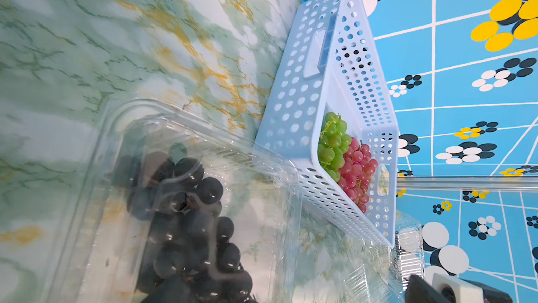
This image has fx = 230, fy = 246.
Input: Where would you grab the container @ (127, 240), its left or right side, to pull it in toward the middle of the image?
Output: right
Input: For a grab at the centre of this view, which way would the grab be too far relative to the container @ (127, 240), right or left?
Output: right
